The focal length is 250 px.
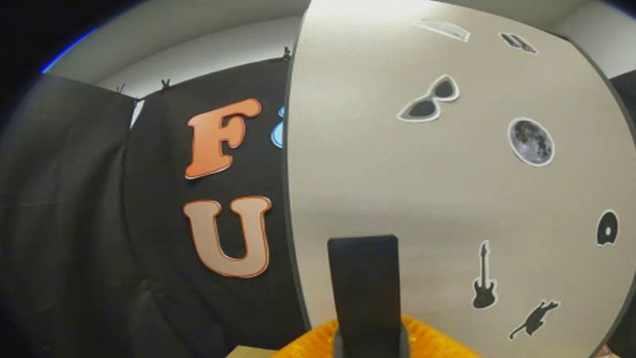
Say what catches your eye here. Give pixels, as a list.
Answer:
- black door handle (362, 309)

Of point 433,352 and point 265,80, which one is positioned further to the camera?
point 265,80

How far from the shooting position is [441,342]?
3.21 inches

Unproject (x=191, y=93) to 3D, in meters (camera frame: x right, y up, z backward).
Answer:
(-0.528, 0.427, -0.820)

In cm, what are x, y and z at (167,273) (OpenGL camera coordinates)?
(-57.8, -32.8, -70.5)

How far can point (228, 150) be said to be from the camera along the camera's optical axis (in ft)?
2.521

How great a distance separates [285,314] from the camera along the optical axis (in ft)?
2.306

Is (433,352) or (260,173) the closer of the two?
(433,352)

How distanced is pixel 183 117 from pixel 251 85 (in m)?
0.285

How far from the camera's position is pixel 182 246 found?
73.7 centimetres

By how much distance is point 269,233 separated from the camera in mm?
725

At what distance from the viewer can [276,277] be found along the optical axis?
0.713 metres

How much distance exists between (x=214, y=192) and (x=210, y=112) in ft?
1.069

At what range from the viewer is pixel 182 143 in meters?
0.775

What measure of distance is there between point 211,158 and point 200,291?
0.520 metres

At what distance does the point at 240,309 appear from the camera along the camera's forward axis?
72.6 centimetres

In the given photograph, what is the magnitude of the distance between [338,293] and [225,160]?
2.418 ft
